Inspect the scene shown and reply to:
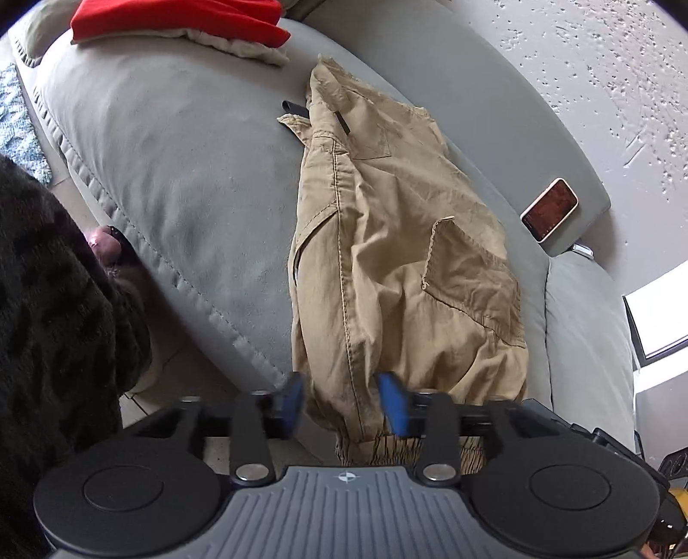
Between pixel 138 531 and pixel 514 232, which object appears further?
pixel 514 232

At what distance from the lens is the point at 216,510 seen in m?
0.045

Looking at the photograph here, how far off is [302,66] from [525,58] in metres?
0.611

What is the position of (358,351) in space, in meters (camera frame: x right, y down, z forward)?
(0.005, 0.022, 0.142)

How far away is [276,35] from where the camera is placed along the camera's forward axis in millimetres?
290

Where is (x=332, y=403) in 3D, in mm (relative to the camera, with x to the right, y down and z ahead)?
(-7, 46, 140)

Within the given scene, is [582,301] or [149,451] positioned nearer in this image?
[149,451]

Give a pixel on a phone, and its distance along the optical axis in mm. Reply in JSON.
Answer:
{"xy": [550, 210], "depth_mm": 603}

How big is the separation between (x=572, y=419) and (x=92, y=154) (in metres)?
0.597

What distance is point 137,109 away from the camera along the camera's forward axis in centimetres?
18.1

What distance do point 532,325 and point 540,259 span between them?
9.95 inches

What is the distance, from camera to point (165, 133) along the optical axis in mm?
188

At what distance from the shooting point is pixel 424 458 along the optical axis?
6.2 cm

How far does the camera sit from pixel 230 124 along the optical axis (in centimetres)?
21.3

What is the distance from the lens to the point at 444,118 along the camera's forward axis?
1.974 ft

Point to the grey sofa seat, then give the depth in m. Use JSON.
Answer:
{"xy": [180, 142], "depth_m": 0.189}

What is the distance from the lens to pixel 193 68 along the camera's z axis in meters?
0.220

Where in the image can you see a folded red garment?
[171, 16]

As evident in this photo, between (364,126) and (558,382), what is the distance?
1.322 feet

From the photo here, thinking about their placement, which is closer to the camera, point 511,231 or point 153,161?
point 153,161
